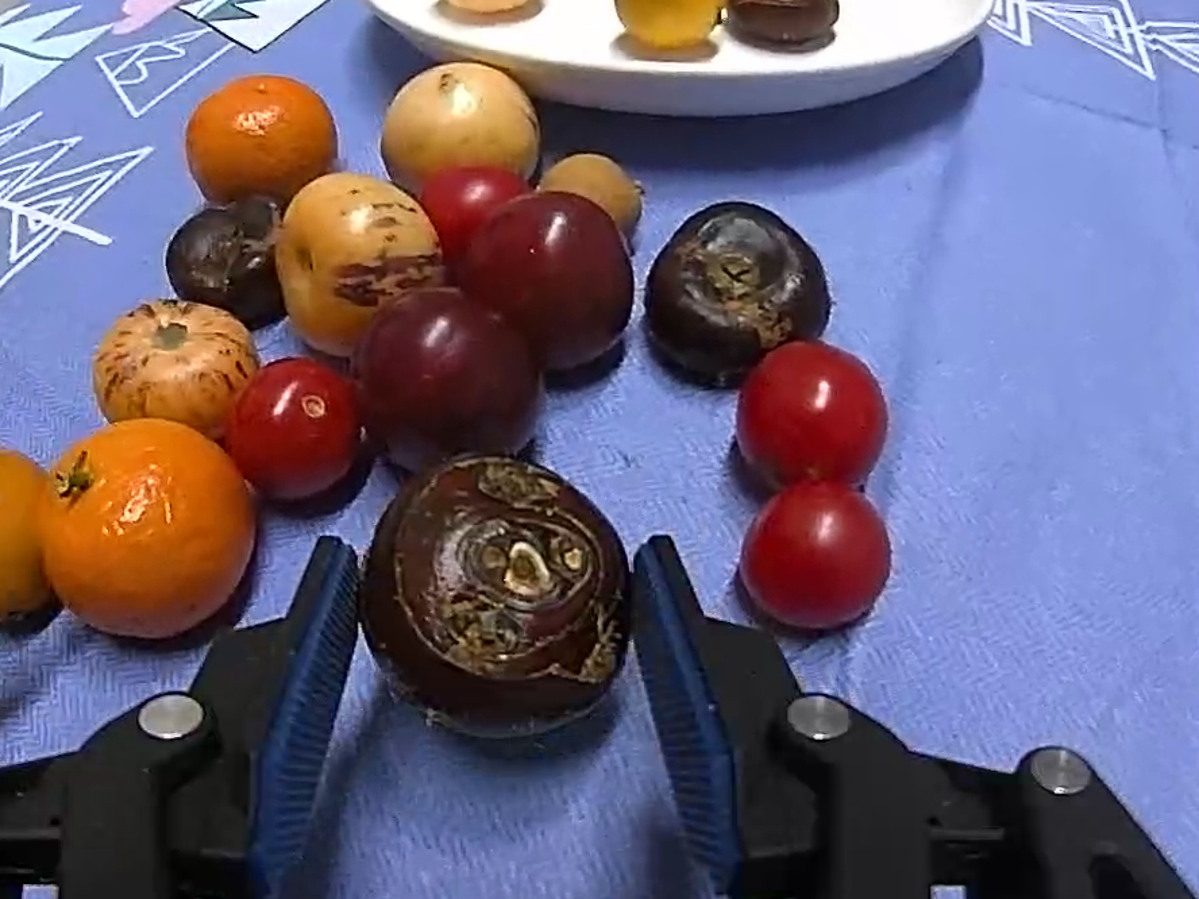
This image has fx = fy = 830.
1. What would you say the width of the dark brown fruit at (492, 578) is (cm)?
3.8 cm
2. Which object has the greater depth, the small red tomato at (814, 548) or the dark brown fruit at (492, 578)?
The small red tomato
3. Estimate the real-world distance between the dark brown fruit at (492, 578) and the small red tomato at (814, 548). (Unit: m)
0.061 m
